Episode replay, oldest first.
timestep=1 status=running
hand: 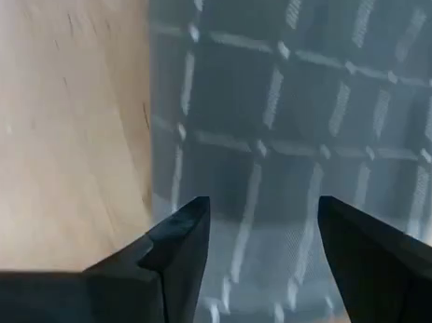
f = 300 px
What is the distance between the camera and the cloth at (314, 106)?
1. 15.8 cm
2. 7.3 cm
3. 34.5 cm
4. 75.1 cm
1
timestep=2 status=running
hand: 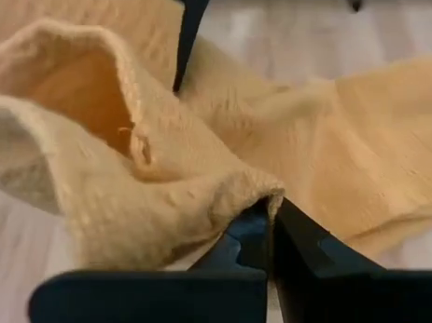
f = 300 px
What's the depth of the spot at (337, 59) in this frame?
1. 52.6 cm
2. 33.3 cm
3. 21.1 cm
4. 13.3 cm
2
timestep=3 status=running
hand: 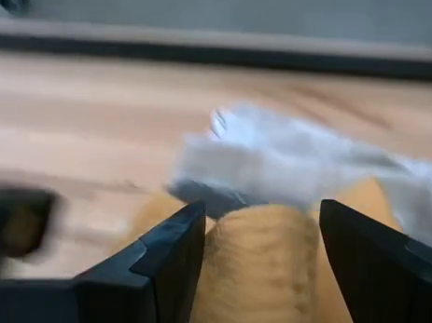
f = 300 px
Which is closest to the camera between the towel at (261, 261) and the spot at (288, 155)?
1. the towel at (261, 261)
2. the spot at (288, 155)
1
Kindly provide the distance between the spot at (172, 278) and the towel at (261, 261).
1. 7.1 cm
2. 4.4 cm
1
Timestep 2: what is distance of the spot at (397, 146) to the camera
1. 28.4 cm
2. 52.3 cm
1
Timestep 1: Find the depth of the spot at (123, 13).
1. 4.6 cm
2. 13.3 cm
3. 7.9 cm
2
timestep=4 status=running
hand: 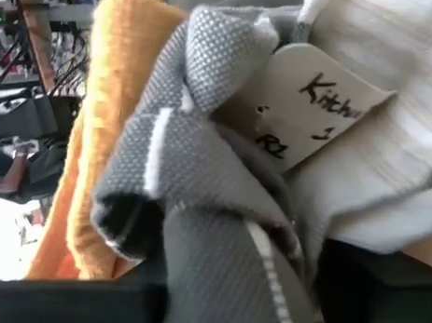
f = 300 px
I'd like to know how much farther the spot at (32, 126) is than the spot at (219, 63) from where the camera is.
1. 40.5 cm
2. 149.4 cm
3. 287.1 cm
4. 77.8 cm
1
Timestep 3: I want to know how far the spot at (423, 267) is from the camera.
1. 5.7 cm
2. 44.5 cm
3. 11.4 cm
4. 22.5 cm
1
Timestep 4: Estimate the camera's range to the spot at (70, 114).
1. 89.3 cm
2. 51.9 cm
2
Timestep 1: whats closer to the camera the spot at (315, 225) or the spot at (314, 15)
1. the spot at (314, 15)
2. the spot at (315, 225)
1
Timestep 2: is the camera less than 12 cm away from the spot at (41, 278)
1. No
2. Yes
1
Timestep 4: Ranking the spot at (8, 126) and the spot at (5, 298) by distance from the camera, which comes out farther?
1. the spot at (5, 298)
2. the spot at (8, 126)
2
